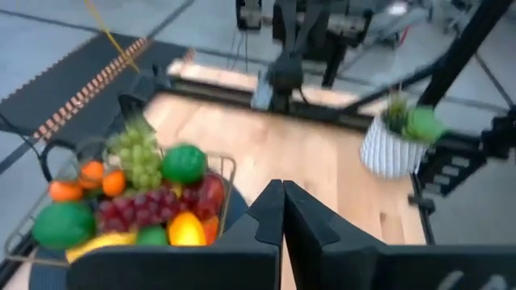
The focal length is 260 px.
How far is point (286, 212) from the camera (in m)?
0.089
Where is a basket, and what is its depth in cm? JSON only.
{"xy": [221, 161], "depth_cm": 62.4}
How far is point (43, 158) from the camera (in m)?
1.264
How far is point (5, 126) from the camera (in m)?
1.726
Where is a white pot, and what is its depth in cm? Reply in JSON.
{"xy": [391, 155], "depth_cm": 58.5}
